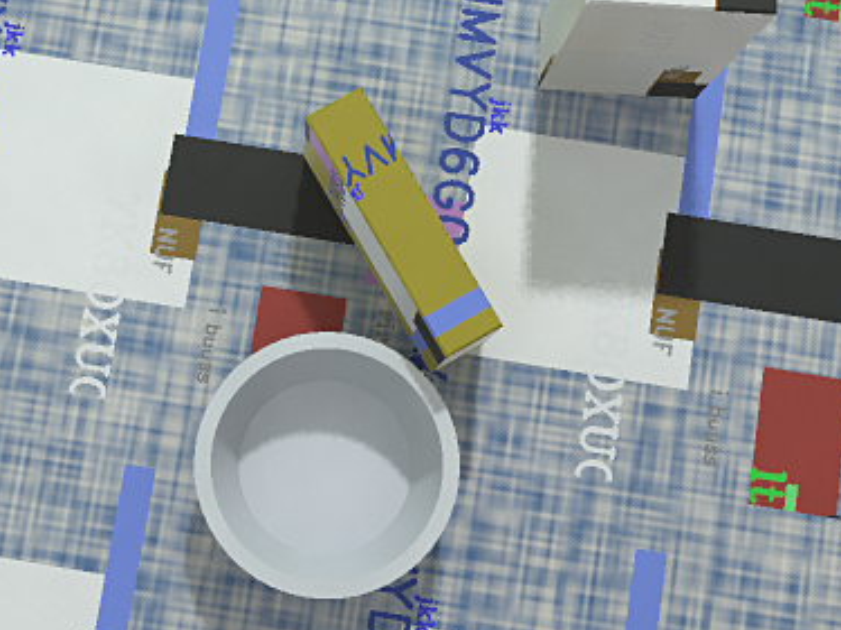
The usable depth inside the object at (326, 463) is 25 millimetres.
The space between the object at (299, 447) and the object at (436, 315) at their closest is 6 millimetres.
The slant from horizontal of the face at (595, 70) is 90 deg.
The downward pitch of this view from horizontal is 80 deg.
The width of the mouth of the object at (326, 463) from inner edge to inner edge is 69 millimetres.
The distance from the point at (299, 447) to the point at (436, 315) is 68 millimetres.
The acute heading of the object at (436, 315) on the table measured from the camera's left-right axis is 60 deg.
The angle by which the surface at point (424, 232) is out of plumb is 90 deg.
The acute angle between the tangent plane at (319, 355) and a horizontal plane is 74 deg.
